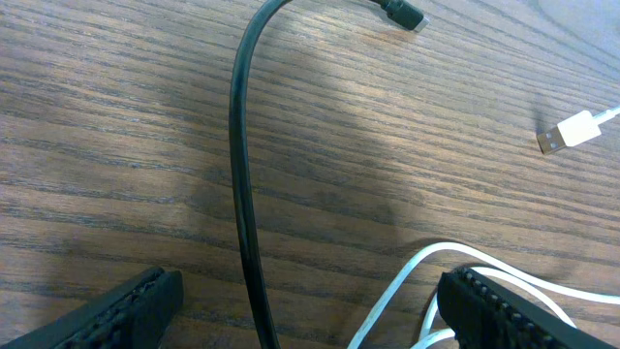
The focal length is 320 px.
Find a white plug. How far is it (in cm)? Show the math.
Location: (572, 131)
Opposite edges: (574, 114), (585, 141)
Size in pixels = √((585 − 574)² + (141 − 114)²) = 29 px
Physical size ≈ 1.6 cm
Depth = focal length × physical size / size in pixels = 320 × 1.6 / 29 = 17.7 cm
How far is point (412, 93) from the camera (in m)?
0.165
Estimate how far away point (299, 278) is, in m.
0.117
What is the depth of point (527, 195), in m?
0.167
